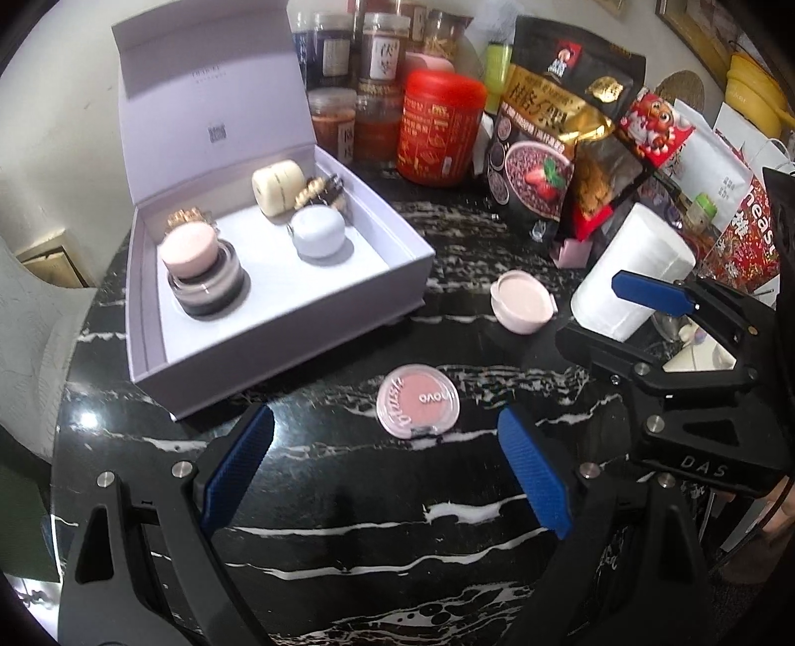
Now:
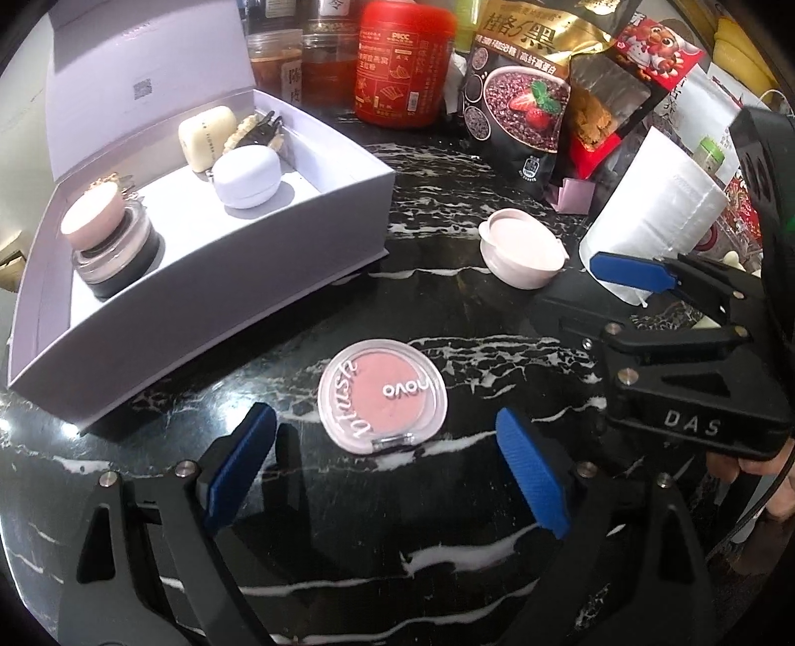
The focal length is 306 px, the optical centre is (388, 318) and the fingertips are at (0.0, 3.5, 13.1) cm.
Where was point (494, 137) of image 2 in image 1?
[511, 202]
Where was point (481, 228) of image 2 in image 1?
[492, 288]
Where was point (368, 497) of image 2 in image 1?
[405, 466]
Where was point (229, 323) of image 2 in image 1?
[309, 349]
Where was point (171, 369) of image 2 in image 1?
[265, 377]
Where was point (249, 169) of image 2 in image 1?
[322, 229]
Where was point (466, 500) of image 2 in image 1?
[468, 475]
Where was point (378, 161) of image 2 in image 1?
[423, 241]
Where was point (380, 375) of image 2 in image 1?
[417, 388]
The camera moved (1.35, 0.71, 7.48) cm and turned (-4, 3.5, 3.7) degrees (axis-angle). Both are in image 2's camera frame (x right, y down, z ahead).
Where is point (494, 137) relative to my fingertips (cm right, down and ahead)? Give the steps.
Match in image 1: (511, 202)
Lens distortion: too large to triangulate
Estimated depth ~ 24.5 cm
Right of the camera ~ 10.3 cm
Down from the camera ~ -17.5 cm
From the fingertips = (right, down, depth) - fingertips = (10.3, -17.5, 24.5) - (0.0, 3.5, 13.1) = (10.3, -21.0, 11.4) cm
Between the fingers? no
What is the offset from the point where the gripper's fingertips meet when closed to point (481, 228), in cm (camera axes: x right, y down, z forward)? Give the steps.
Match in image 1: (492, 288)
Lens distortion: too large to triangulate
Estimated depth ~ 18.2 cm
Right of the camera ~ 5.9 cm
Down from the camera ~ -5.7 cm
From the fingertips = (right, down, depth) - fingertips = (5.9, -5.7, 18.2) - (0.0, 3.5, 13.1) = (5.9, -9.2, 5.1) cm
Between the fingers? no
